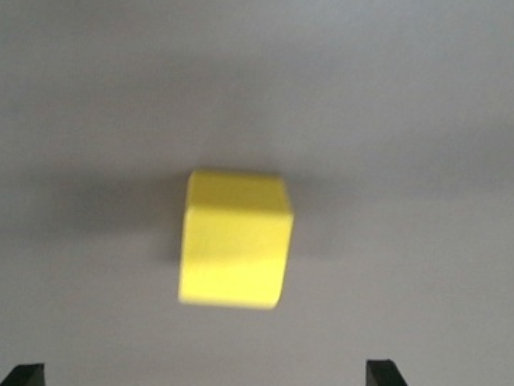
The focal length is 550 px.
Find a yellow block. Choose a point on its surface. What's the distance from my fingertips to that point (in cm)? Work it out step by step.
Where the fingertips would meet: at (206, 371), depth: about 16.4 cm
Yellow block: at (236, 226), depth: about 25.0 cm
Ahead = object depth - fingertip depth = 25.0 - 16.4 = 8.6 cm
Right of the fingertips: about 0.8 cm
Down from the fingertips: about -3.5 cm
Straight-line distance = sqrt(ahead^2 + right^2 + down^2) = sqrt(8.6^2 + 0.8^2 + (-3.5)^2) = 9.3 cm
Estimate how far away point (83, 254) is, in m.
0.307
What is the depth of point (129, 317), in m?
0.323
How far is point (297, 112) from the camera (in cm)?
28.1
